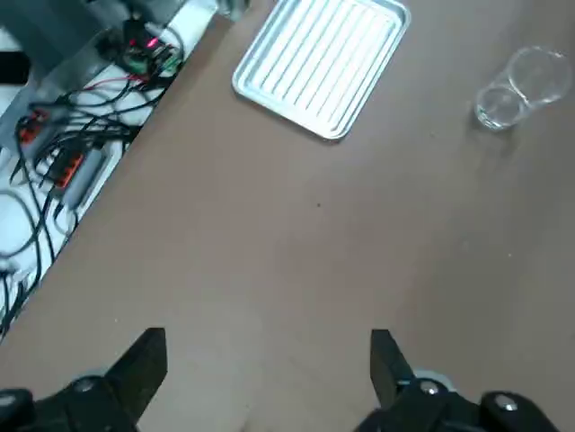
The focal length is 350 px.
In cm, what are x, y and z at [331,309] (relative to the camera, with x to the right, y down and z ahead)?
(6.0, 12.6, 49.8)

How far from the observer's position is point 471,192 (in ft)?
1.699

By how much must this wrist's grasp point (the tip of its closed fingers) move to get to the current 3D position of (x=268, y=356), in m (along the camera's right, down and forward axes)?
(-0.021, 0.141, 0.334)

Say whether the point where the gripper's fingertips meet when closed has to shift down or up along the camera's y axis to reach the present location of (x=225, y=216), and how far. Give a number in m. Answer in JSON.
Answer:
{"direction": "up", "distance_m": 0.057}

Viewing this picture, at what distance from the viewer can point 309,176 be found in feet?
1.721

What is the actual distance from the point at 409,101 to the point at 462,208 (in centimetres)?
18.3

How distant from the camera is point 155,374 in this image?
131mm

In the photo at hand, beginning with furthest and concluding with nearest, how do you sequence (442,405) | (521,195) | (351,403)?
(521,195) > (351,403) > (442,405)

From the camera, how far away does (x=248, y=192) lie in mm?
523

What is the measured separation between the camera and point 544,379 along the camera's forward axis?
0.481 m

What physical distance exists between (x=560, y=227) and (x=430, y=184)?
0.198 meters

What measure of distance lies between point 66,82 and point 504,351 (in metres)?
0.758

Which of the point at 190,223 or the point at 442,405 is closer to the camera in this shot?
the point at 442,405

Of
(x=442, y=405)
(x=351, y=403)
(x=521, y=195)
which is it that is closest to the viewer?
(x=442, y=405)

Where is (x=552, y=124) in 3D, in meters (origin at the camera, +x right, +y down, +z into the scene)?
(0.405, -0.148, 0.530)

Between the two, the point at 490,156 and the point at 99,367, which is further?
the point at 490,156

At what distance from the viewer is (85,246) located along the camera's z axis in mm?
515

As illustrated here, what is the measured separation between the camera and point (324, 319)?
496 mm

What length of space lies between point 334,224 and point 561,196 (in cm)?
34.2

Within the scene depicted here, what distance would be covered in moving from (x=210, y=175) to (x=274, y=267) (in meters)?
0.169

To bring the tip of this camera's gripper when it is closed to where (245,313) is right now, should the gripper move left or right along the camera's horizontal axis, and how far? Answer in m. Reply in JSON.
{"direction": "left", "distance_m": 0.054}

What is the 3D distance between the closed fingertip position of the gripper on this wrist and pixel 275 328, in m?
0.355

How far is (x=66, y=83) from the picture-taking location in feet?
1.745

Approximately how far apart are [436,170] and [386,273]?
6.78 inches

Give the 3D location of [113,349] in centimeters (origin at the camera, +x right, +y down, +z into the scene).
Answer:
(-25.1, 18.4, 49.4)

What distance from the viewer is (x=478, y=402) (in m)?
0.478

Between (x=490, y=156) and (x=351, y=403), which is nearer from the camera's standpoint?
(x=351, y=403)
